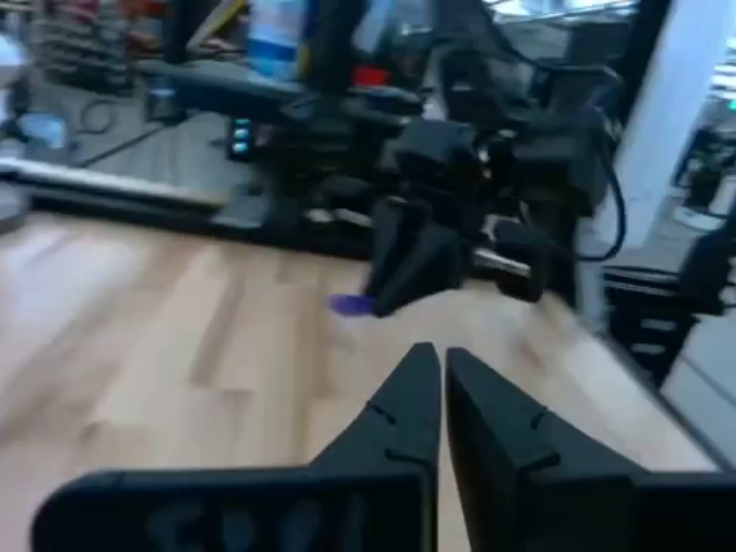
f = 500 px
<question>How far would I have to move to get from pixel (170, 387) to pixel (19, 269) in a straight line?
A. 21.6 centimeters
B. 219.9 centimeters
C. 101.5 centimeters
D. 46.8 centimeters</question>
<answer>A</answer>
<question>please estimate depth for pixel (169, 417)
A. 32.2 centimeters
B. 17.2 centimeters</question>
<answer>A</answer>
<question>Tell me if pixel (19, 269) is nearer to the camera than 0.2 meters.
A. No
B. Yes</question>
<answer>A</answer>
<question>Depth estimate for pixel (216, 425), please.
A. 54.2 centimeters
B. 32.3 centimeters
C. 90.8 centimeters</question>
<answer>B</answer>
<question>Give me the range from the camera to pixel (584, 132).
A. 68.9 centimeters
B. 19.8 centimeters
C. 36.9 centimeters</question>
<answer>C</answer>
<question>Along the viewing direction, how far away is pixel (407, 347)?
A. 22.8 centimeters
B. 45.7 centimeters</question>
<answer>B</answer>
